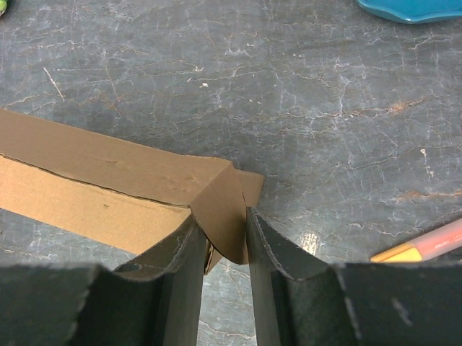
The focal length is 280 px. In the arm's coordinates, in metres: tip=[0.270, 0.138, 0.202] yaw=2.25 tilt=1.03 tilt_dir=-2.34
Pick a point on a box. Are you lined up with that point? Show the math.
Box: pixel (120, 194)
Going straight down, the gripper lands at: (226, 213)
Offset right in the image ≈ -0.059 m
Offset up in the image ≈ 0.011 m
Image right, in the arm's axes = (cos(yaw), sin(yaw)) = (cos(2.25), sin(2.25)) = (-0.628, 0.778)
Image up, in the arm's axes = (-sin(yaw), cos(yaw)) = (-0.778, -0.628)
Move = offset right * image right + offset up * image up = -0.059 * (-0.628, 0.778) + 0.011 * (-0.778, -0.628) = (0.028, -0.053) m
Target = tip + move = (0.270, 0.138) + (0.028, -0.053) = (0.298, 0.085) m
Distance to move = sqrt(0.028^2 + (-0.053)^2) = 0.060 m
Lined up (within 0.02 m)? 0.060 >= 0.02, so no
